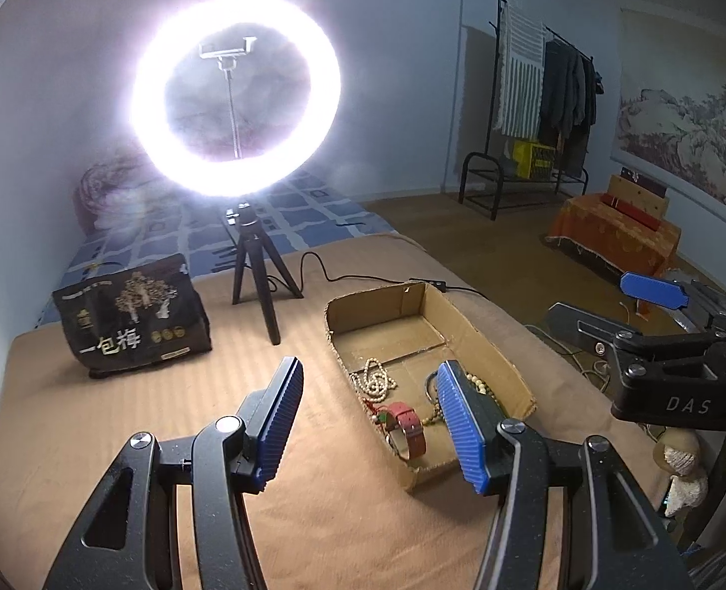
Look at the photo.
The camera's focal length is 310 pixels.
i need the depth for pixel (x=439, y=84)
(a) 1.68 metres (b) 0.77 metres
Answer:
a
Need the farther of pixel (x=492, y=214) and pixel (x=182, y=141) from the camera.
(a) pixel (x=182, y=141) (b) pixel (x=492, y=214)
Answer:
b
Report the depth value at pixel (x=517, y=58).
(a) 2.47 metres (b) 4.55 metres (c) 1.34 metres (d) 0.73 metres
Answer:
c
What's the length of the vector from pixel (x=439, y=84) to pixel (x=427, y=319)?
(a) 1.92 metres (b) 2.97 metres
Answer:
a
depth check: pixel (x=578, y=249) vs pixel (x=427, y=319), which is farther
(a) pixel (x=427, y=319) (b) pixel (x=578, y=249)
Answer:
b
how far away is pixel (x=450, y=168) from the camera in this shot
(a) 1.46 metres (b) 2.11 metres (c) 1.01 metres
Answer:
b
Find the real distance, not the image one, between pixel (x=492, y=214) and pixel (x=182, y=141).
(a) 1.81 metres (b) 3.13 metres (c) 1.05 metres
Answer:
a
